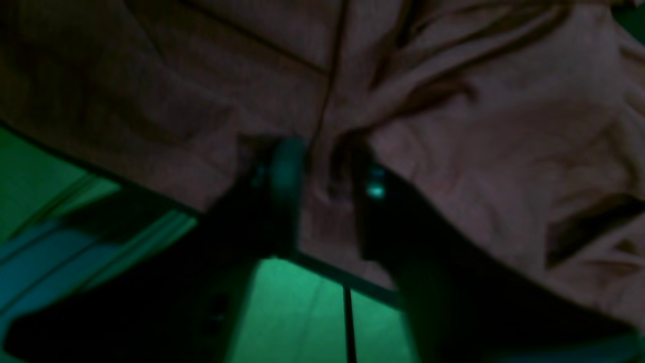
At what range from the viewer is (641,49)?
0.14 meters

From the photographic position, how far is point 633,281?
192mm
